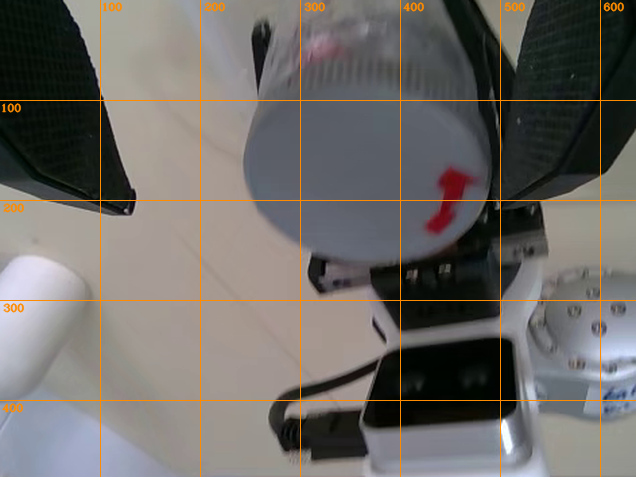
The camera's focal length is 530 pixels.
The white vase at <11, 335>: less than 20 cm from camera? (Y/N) N
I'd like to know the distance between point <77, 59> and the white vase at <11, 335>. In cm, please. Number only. 44.9
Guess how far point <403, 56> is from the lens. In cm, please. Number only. 9.5
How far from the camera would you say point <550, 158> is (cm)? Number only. 7.4
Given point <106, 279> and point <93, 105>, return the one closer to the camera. point <93, 105>
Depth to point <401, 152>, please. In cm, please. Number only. 9.9
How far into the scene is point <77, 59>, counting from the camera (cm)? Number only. 8.7
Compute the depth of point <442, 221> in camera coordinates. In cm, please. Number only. 11.2
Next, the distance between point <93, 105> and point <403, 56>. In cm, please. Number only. 5.4
